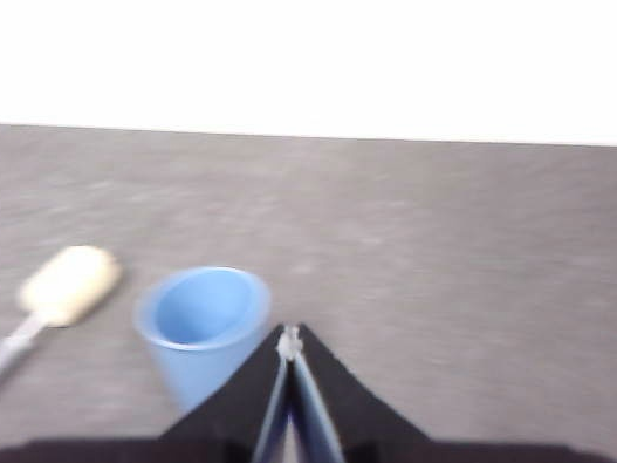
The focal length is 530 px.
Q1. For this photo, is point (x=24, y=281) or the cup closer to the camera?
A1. The cup

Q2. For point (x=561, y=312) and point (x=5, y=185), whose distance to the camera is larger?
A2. Point (x=5, y=185)

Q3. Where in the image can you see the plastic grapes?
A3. No plastic grapes in this image

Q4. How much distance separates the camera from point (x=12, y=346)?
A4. About 47.0 cm

